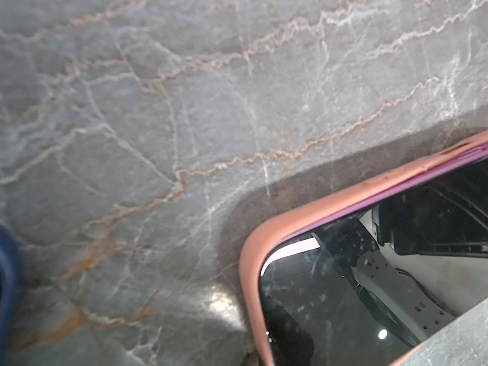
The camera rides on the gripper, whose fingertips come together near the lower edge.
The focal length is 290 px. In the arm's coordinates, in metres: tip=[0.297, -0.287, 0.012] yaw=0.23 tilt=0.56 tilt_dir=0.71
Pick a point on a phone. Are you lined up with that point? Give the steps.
Phone: pixel (367, 268)
Spot straight below the gripper: (278, 365)
Error right in the picture: about 0.034 m
Error up in the picture: about 0.025 m
Picture right, in the arm's axes = (cos(yaw), sin(yaw)) = (cos(0.23), sin(0.23)) = (0.974, 0.228)
Picture up, in the arm's axes = (-sin(yaw), cos(yaw)) = (-0.228, 0.974)
Move = error right * picture right + error up * picture up = 0.034 * (0.974, 0.228) + 0.025 * (-0.228, 0.974) = (0.027, 0.032) m
Goal = tip + move = (0.297, -0.287) + (0.027, 0.032) = (0.324, -0.255) m
Length of the move = sqrt(0.027^2 + 0.032^2) = 0.042 m
Lined up (within 0.02 m)? 0.042 >= 0.02, so no
